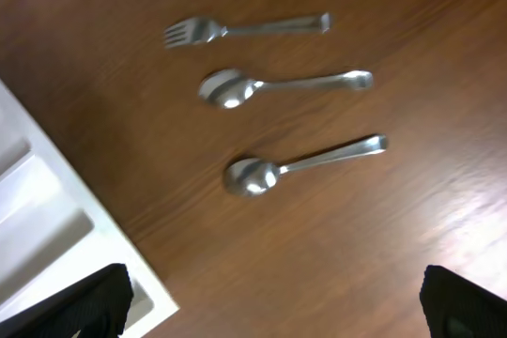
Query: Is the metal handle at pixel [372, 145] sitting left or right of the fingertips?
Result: right
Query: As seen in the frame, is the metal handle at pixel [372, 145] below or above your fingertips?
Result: Above.
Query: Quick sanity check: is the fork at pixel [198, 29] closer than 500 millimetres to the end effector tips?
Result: Yes.
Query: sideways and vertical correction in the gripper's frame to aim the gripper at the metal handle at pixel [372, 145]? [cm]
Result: right: 11; down: 5
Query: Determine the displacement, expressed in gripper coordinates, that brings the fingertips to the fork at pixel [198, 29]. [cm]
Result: left: 8; up: 7; forward: 30
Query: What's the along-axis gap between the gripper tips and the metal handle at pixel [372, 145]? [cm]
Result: 25
